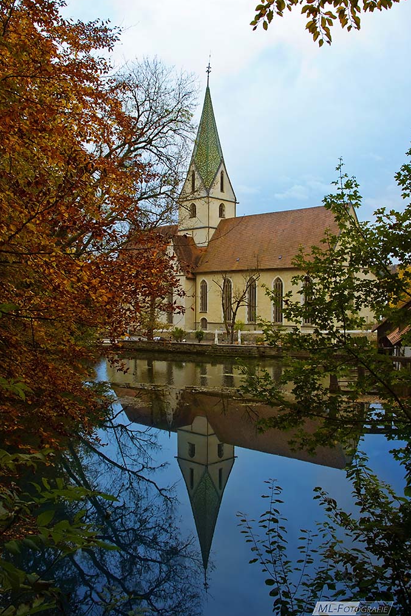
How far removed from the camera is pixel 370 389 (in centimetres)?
452

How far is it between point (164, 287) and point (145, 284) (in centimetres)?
88

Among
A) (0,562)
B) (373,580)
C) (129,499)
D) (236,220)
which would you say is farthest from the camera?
(236,220)

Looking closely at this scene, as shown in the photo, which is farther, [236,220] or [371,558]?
[236,220]

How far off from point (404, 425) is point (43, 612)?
364 centimetres

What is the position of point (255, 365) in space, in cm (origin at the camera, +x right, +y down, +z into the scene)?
(215, 249, 2258)

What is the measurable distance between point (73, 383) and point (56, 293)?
1859 mm

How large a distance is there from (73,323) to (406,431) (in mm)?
3829

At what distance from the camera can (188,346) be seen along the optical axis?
102 feet

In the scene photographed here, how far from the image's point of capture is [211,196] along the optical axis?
4617cm

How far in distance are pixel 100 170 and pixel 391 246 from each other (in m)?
4.03

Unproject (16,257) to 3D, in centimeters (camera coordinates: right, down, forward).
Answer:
(-181, -48, 498)

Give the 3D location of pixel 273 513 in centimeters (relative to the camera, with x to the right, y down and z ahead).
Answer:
(90, 273, 693)

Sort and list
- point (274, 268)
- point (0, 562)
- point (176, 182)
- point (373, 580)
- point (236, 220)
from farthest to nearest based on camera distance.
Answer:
point (236, 220) > point (274, 268) > point (176, 182) > point (373, 580) > point (0, 562)

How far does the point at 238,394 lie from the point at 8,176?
13.0 m

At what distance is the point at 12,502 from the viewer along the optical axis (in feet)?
6.61

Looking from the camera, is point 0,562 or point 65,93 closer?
point 0,562

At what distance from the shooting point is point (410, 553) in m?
4.68

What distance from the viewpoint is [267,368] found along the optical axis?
22685mm

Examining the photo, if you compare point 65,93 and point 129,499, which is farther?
point 129,499

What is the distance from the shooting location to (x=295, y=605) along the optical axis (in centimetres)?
465

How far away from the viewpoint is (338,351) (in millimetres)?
4758

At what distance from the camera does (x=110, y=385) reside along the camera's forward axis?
1892cm
